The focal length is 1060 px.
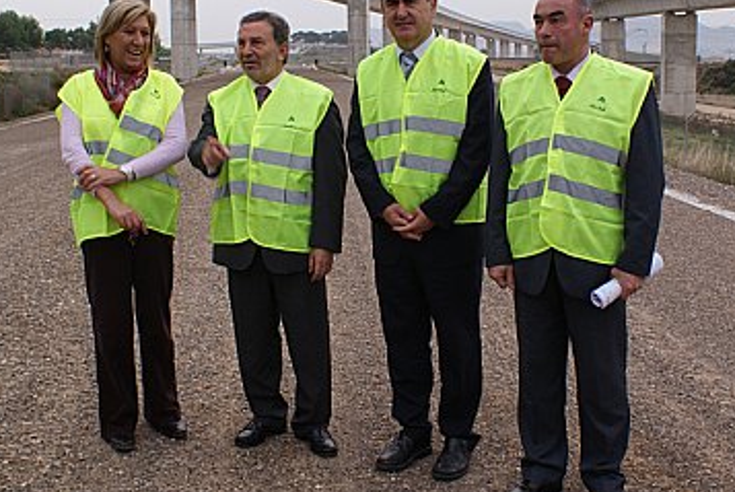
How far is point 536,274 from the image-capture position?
422 centimetres

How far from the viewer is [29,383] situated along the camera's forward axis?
5605mm

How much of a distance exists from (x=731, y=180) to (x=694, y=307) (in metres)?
9.25

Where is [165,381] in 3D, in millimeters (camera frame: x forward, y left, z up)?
(4949, 934, -626)

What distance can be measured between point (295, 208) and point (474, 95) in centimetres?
92

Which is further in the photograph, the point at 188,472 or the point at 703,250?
the point at 703,250

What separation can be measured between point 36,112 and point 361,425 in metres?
25.8

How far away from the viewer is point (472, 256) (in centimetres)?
457

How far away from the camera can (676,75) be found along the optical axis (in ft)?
178

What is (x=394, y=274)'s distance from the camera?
4621 millimetres

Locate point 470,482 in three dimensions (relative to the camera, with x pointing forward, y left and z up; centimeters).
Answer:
(448, -43, -98)

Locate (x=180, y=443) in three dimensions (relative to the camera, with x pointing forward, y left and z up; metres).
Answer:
(4.89, 0.85, -0.90)

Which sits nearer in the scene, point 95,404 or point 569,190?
point 569,190

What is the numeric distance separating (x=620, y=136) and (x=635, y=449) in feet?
5.04

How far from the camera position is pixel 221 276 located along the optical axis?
829 centimetres

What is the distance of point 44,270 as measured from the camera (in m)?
8.28

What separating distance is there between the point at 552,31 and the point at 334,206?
1223 millimetres

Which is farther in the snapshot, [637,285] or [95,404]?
[95,404]

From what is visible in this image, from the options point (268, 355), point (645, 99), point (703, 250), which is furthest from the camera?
point (703, 250)

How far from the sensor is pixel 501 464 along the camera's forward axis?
15.3 feet

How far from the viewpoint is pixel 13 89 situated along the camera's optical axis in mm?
28917

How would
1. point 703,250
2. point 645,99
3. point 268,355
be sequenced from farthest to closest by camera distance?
point 703,250
point 268,355
point 645,99

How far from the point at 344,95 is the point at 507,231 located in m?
31.0
